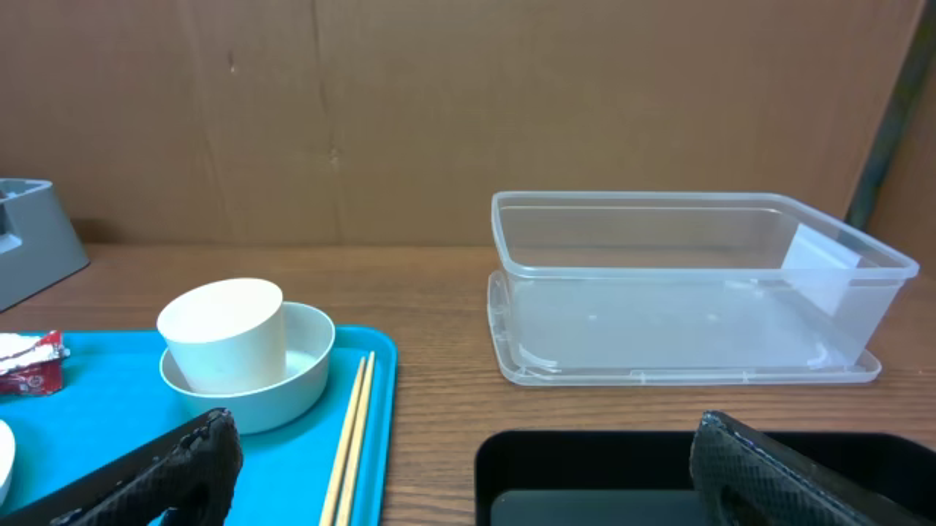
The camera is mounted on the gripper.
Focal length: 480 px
How far must the fingertips go to be at the small white bowl at x=265, y=408?
a: 176 mm b: 270 mm
b
Forward gap along the gripper's axis between gripper tips and the teal tray at x=79, y=425?
a: 440 mm b: 285 mm c: 185 mm
c
left or right of the gripper, the teal tray at x=79, y=425?
a: left b: right
a
am i left of the white cup at x=220, y=323
a: Yes b: No
b
how far away is the white cup at x=220, y=323 from the camera in this shot
a: 155 mm b: 221 mm c: 313 mm
c
